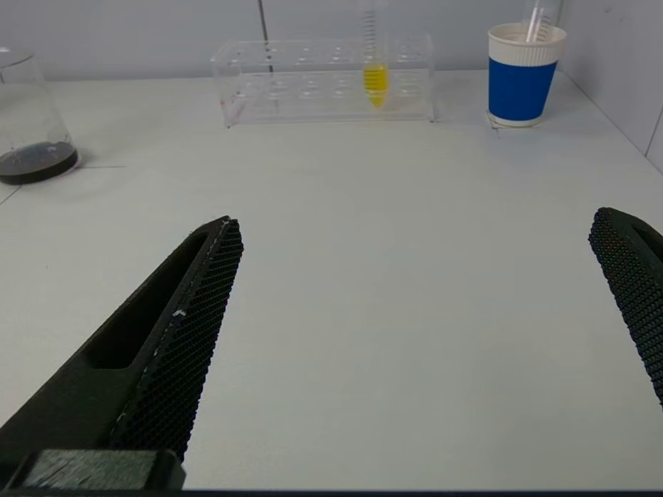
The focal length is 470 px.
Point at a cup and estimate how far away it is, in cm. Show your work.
Pixel: (521, 60)
Edges: (527, 42), (527, 125)
Size in pixels = 125 - 42 = 83 px
True size ≈ 8.7 cm
Depth = focal length · true size / size in pixels = 470 · 8.7 / 83 = 49.3 cm
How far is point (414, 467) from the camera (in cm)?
21.0
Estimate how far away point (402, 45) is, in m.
0.655
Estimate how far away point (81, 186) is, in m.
0.424
